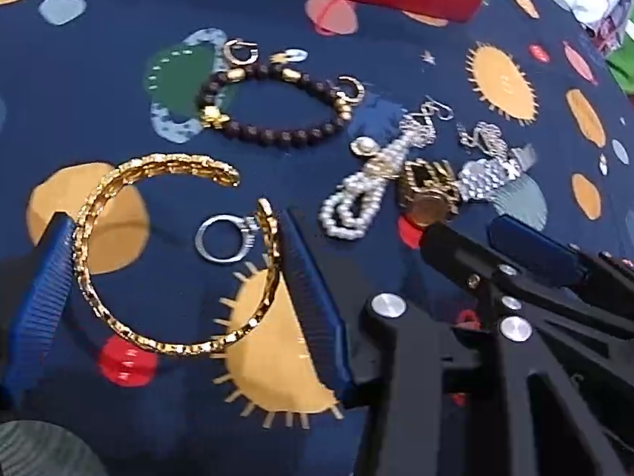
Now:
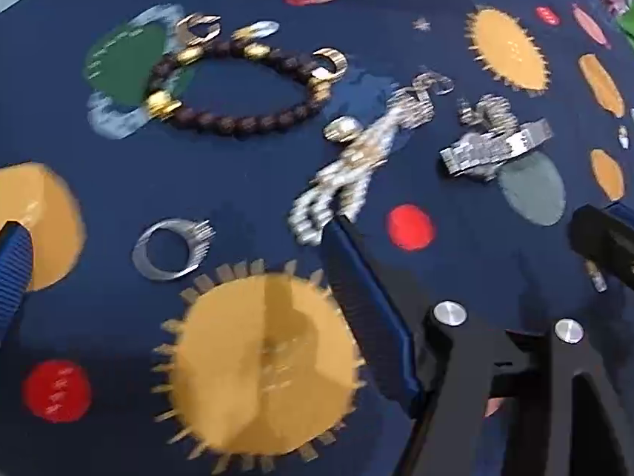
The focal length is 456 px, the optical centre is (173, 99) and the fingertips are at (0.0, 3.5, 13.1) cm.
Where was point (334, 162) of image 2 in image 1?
[358, 172]
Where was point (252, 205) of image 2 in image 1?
[290, 204]
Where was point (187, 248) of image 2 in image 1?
[241, 237]
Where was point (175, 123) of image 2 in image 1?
[225, 133]
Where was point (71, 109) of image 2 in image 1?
[133, 116]
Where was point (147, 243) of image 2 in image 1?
[205, 233]
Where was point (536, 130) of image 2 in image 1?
[524, 155]
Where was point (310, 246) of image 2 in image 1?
[336, 239]
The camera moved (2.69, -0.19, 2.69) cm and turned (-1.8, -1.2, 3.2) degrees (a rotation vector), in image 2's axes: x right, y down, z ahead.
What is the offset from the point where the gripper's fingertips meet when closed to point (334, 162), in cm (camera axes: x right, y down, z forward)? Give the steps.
In image 1: (358, 172)
Lens distortion: too large to triangulate
Depth ≈ 17.0 cm
Right of the camera ≈ 6.3 cm
Down from the camera ≈ 2.4 cm
From the fingertips = (right, down, depth) − fingertips = (6.3, 2.4, 17.0) − (0.0, 3.5, 13.1) = (6.3, -1.1, 3.9) cm
Would closing now pinch that exact spot? no
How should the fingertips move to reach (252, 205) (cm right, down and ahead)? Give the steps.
In image 1: (290, 204)
Lens distortion: small
Without the rotation = (290, 204) rotated by (1.8, 1.2, -3.2) degrees = (305, 183)
Parallax in x = 305 − 252 = 53 px
Pixels from centre = 305 − 173 = 132 px
Depth = (focal length × move right − pixels from centre × move ahead) / parallax = (456 × 2.69 − 132 × 2.69) / 53 = (1226.64 − 355.08) / 53 = 871.56 / 53 = 16.4 cm
Right of the camera = (x − centre x) × depth / focal length = (252 − 173) × 16.4 / 456 = 2.8 cm
Down from the camera = (y − centre y) × depth / focal length = (205 − 99) × 16.4 / 456 = 3.8 cm
From the fingertips = (right, down, depth) − fingertips = (2.8, 3.8, 16.4) − (0.0, 3.5, 13.1) = (2.8, 0.3, 3.3) cm
Would closing now pinch that exact spot? no
